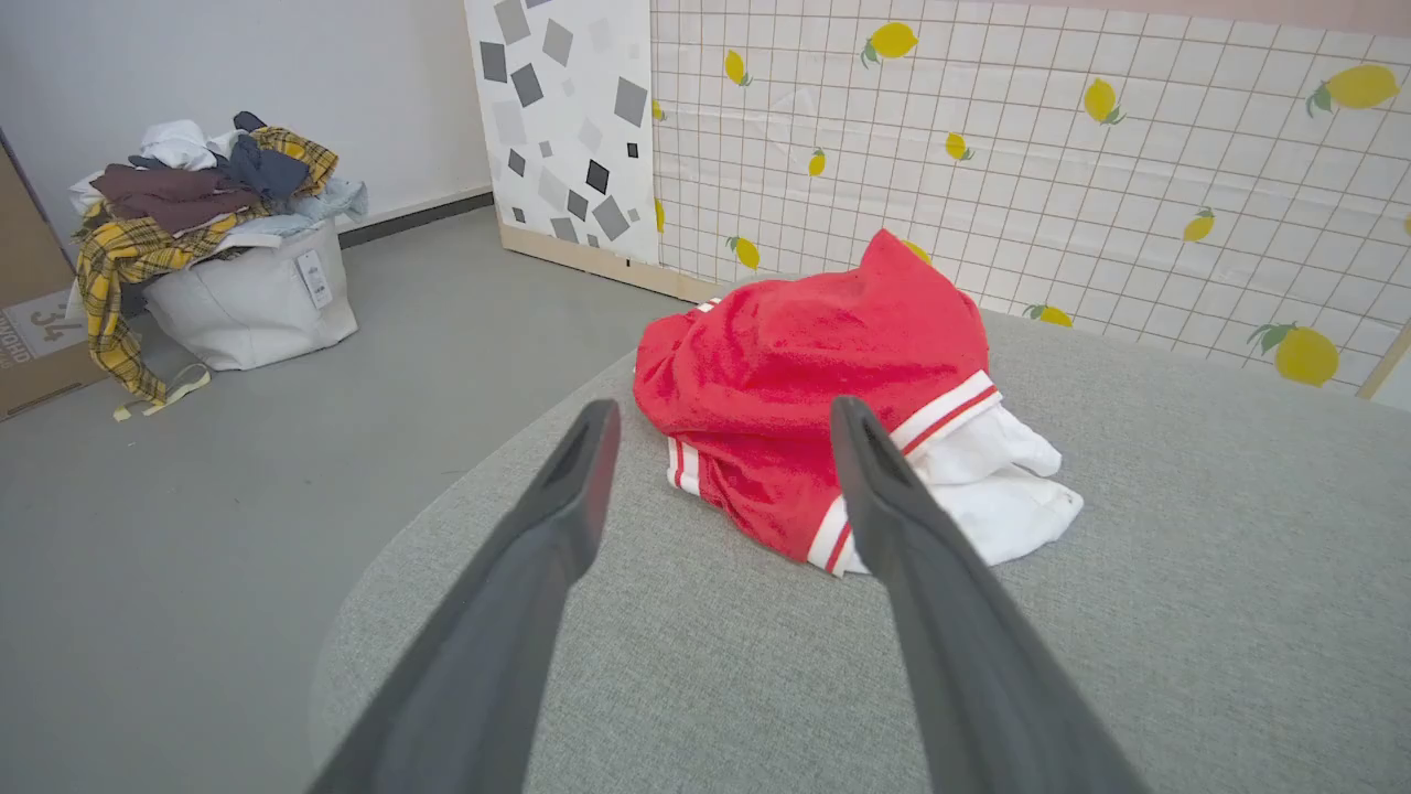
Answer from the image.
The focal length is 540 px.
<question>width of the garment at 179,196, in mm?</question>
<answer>Approximately 109 mm.</answer>
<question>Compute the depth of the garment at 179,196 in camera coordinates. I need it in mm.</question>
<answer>Approximately 891 mm.</answer>
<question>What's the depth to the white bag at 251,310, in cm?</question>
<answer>Approximately 104 cm.</answer>
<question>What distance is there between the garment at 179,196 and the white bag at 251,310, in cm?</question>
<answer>Approximately 23 cm.</answer>
